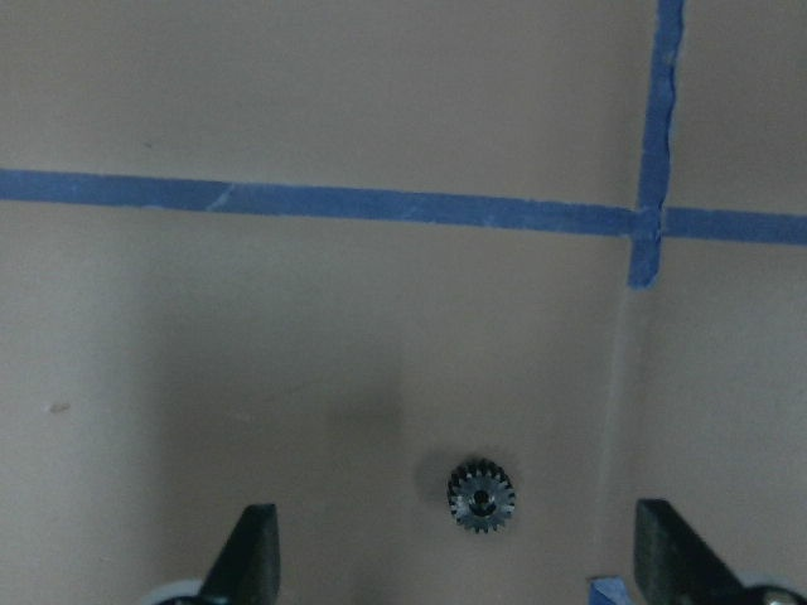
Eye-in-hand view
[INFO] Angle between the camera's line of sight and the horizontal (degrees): 83
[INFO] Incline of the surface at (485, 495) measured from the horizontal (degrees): 3
